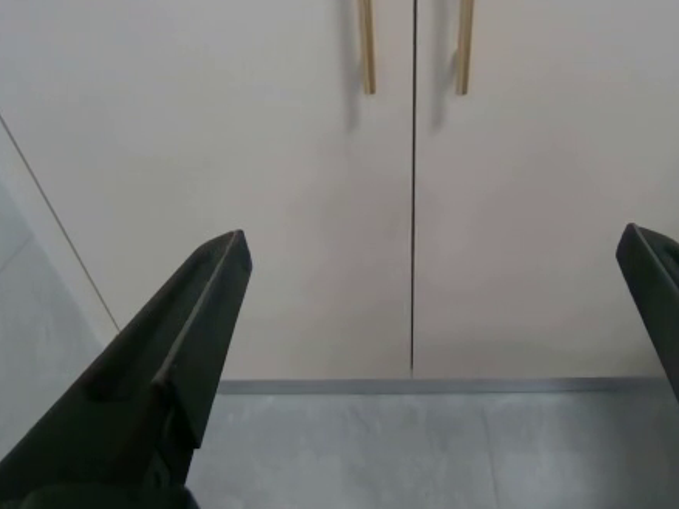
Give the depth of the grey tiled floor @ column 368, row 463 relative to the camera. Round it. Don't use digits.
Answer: seventy-four centimetres
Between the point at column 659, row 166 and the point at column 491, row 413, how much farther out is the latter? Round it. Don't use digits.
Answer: thirty-one centimetres
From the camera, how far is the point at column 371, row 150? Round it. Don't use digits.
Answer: forty-eight centimetres
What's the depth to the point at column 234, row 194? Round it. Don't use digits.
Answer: fifty-three centimetres
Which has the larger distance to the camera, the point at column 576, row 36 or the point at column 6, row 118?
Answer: the point at column 6, row 118
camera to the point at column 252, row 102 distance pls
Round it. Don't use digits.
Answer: forty-six centimetres
